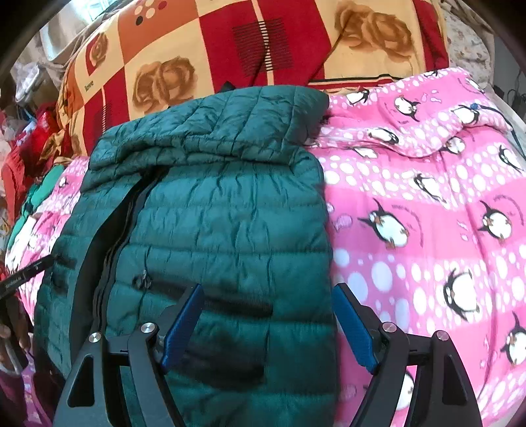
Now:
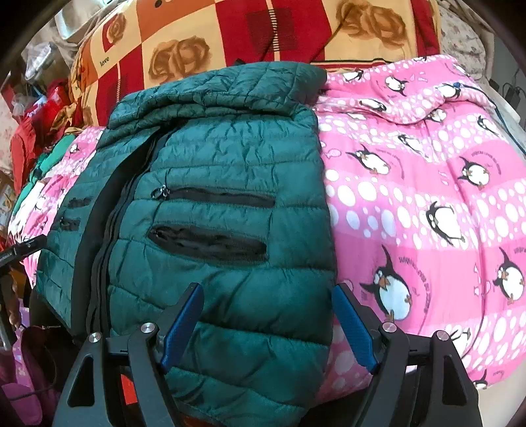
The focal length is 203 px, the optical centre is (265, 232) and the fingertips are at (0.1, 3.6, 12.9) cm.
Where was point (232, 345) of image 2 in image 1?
out of view
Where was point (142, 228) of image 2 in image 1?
[129, 322]
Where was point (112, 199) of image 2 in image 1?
[96, 273]
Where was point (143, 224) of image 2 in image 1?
[129, 318]
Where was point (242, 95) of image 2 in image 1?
[228, 140]
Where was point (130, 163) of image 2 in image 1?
[109, 227]
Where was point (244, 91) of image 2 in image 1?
[231, 135]
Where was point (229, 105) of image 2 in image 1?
[215, 152]
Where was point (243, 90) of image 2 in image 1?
[230, 132]
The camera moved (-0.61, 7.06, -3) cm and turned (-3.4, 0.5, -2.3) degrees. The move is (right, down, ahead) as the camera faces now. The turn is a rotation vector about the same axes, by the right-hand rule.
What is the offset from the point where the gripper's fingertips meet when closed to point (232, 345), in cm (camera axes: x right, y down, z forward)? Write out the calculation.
Match in image 1: out of view, so can't triangulate
Depth by eye ≈ 11.5 cm
Right of the camera ≈ -2.1 cm
Down from the camera ≈ 7.2 cm
Offset = (right, down, depth) - fingertips = (-2.1, 7.2, 11.5) - (0.1, 3.6, 12.9) = (-2.2, 3.6, -1.4) cm
Between the fingers? no
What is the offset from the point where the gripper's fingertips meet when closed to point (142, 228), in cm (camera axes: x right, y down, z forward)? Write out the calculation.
Match in image 1: (129, 322)
Lens distortion: too large to triangulate
Depth by eye ≈ 16.9 cm
Right of the camera ≈ -11.8 cm
Down from the camera ≈ -0.5 cm
Offset = (right, down, depth) - fingertips = (-11.8, -0.5, 16.9) - (0.1, 3.6, 12.9) = (-11.9, -4.1, 4.0) cm
Between the fingers? no
